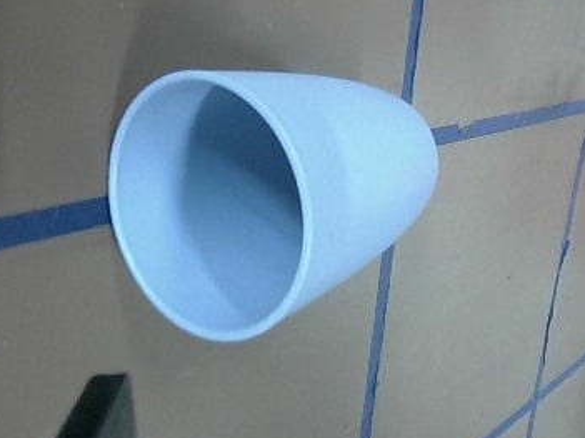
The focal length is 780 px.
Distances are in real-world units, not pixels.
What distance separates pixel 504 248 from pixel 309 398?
0.621 feet

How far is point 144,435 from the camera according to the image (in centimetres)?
29.5

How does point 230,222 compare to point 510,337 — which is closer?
point 230,222

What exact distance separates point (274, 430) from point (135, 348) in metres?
0.10

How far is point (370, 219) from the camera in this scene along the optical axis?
244 millimetres

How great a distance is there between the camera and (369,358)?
0.41 metres

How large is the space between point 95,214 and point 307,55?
0.11 m

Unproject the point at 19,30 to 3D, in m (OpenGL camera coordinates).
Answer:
(-0.075, 0.051, -0.213)

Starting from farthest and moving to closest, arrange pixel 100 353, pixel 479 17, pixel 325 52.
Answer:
pixel 479 17 > pixel 325 52 > pixel 100 353

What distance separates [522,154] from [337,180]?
289mm

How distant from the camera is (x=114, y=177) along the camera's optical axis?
0.25 metres

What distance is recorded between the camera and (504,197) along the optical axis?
47.5 centimetres

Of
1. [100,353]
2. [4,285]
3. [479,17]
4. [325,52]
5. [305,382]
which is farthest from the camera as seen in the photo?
[479,17]

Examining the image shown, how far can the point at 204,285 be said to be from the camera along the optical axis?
0.859ft

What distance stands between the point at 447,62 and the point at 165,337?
197mm

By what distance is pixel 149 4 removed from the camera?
24.2 cm

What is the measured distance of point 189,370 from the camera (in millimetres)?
303

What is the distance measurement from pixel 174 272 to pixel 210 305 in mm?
17

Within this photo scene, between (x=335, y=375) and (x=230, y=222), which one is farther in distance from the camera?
(x=335, y=375)

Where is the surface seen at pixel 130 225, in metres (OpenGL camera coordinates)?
(-0.052, -0.002, -0.253)

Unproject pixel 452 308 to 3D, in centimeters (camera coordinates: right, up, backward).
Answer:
(9.5, -5.3, -46.3)

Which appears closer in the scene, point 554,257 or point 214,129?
point 214,129

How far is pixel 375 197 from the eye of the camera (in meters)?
0.25
